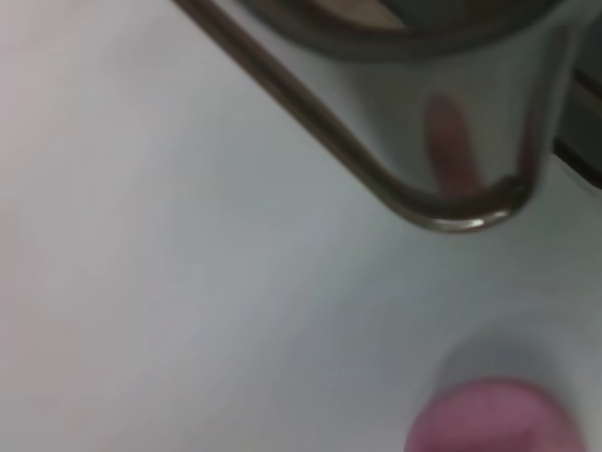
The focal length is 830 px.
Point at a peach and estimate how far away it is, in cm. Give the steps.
Position in the image: (498, 449)
Edge pixels: (408, 437), (582, 437)
Size in pixels = 582 − 408 = 174 px
Physical size ≈ 6.6 cm
Depth = focal length × physical size / size in pixels = 830 × 6.6 / 174 = 31.5 cm
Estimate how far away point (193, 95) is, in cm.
36.0
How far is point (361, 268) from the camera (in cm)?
34.5
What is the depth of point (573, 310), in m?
0.33
